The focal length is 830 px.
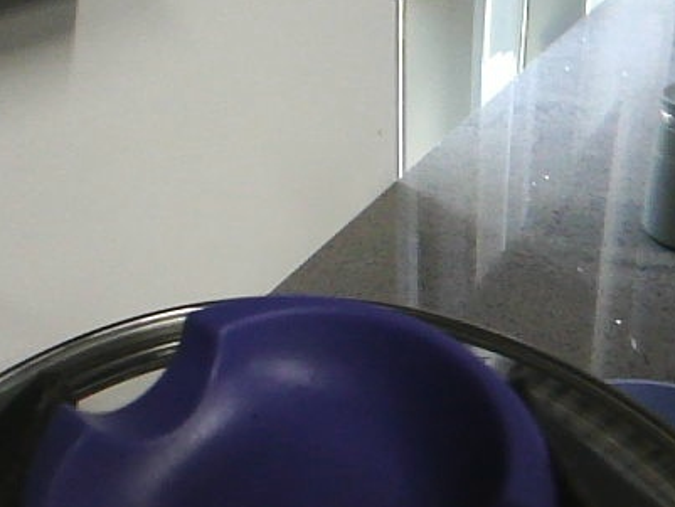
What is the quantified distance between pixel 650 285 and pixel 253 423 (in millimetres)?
643

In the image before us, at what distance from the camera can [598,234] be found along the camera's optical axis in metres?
0.760

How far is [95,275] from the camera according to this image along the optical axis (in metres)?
0.488

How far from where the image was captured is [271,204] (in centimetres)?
65.6

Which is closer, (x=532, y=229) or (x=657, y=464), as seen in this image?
(x=657, y=464)

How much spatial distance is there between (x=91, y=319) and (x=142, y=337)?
330 mm

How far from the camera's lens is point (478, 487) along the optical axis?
9.1 centimetres

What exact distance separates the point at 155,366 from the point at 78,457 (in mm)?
95

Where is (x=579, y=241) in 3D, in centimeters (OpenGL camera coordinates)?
(21.3, 1.1, -75.2)

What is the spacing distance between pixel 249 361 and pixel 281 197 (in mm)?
569

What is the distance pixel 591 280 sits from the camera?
2.289ft

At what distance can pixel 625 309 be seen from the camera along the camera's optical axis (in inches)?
25.99

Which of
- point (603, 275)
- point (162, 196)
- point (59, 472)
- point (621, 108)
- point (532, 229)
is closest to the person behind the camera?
point (59, 472)

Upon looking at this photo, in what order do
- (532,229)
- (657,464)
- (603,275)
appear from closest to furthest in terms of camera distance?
(657,464)
(603,275)
(532,229)

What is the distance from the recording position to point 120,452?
9.1 centimetres

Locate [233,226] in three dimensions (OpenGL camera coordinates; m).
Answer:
(-0.078, 0.020, -0.613)

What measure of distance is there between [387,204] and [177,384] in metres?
0.726

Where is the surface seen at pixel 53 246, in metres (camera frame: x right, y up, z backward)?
(-0.158, 0.004, -0.453)

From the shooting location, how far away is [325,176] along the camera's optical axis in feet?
2.390

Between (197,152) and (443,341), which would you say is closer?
(443,341)

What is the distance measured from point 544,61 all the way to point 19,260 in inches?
37.80

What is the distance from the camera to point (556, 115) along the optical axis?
1022mm

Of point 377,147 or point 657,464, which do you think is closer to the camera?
point 657,464
